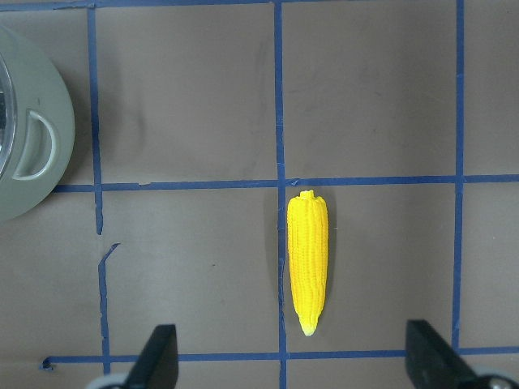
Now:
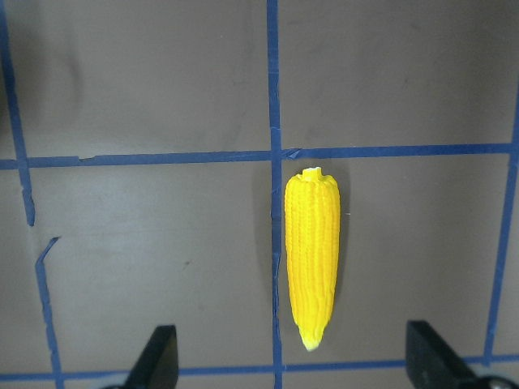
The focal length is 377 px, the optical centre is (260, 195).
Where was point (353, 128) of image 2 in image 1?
[337, 164]
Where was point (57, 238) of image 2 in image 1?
[117, 244]
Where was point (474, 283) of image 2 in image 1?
[438, 285]
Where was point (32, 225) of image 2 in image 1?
[99, 234]
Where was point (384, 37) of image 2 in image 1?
[357, 101]
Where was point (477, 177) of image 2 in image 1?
[432, 201]
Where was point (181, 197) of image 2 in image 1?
[211, 213]
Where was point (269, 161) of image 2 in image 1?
[276, 187]
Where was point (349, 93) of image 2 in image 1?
[333, 139]
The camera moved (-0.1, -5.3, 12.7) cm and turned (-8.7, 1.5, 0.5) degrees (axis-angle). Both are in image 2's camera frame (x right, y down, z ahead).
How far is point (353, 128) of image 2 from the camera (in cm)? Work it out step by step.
Same point in image 1: (337, 164)
Lens distortion: small
Without the rotation = (337, 164) rotated by (8.7, -1.5, -0.5) degrees = (328, 105)
Disparity in x = 328 - 353 = -25 px
Pixels from centre = 328 - 260 = 68 px
Depth = (focal length · move right - pixels from centre · move ahead) / disparity = (377 · (-0.1) - 68 · 12.7) / (-25) = (-37.7 - 863.6) / (-25) = -901.3 / (-25) = 36.1 cm
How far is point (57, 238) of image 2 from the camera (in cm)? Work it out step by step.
Same point in image 1: (117, 244)
Lens distortion: small
Without the rotation = (117, 244) rotated by (8.7, -1.5, -0.5) degrees = (107, 188)
Disparity in x = 107 - 57 = 50 px
Pixels from centre = 107 - 260 = -153 px
Depth = (focal length · move right - pixels from centre · move ahead) / disparity = (377 · (-0.1) - (-153) · 12.7) / 50 = (-37.7 - (-1943.1)) / 50 = 1905.4 / 50 = 38.1 cm
